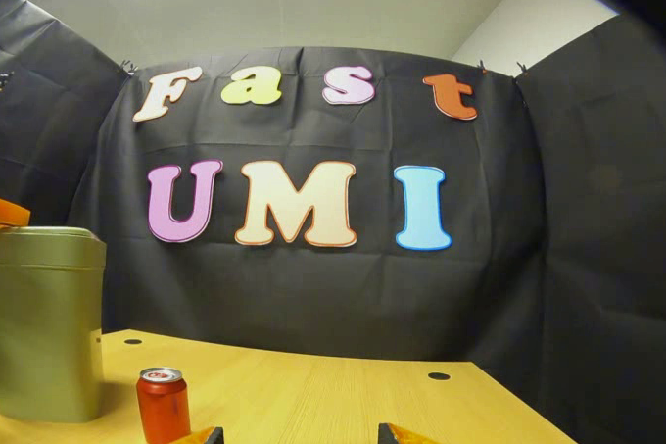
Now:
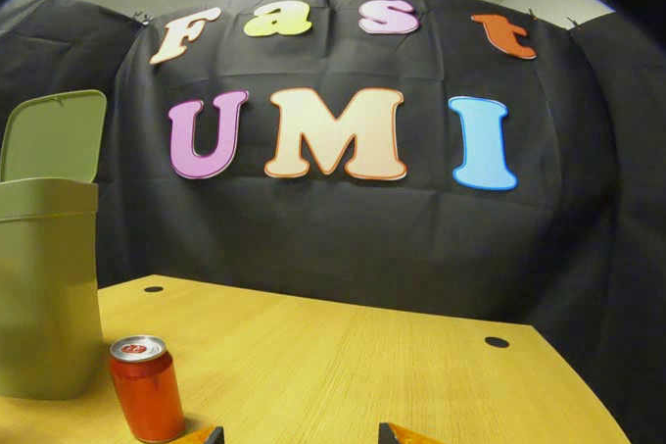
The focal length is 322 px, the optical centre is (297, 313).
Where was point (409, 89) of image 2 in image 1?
[361, 161]
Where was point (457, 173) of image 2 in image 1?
[400, 238]
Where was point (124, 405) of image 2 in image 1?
[144, 418]
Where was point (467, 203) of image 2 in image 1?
[408, 263]
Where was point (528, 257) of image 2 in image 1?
[464, 304]
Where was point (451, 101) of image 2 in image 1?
[397, 171]
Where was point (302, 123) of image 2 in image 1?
[268, 195]
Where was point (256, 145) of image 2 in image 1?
[227, 213]
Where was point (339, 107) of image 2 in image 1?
[300, 179]
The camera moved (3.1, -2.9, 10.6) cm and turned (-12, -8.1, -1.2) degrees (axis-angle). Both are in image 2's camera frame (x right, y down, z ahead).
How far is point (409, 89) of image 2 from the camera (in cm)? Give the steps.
Same point in image 1: (361, 161)
Lens distortion: too large to triangulate
Depth by eye ≈ 56.5 cm
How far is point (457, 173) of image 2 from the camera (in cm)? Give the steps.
Same point in image 1: (400, 238)
Lens distortion: too large to triangulate
Depth by eye ≈ 59.7 cm
